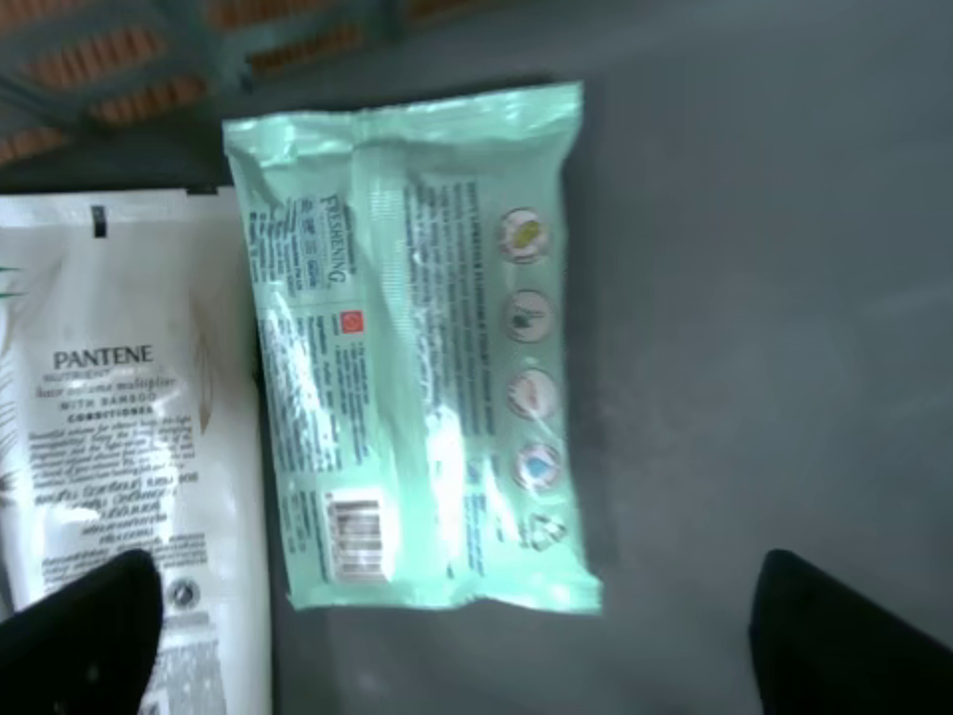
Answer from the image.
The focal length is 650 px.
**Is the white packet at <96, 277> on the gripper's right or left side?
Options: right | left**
left

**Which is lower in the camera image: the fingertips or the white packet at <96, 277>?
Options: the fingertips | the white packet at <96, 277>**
the fingertips

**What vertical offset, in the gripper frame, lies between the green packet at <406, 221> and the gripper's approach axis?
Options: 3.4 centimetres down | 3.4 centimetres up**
3.4 centimetres up

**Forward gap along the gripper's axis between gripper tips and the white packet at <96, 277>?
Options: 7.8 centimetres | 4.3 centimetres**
7.8 centimetres

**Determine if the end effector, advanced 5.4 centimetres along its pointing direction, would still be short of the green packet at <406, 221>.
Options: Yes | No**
Yes

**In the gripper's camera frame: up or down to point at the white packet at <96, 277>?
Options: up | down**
up

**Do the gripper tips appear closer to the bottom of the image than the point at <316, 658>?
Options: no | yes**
no

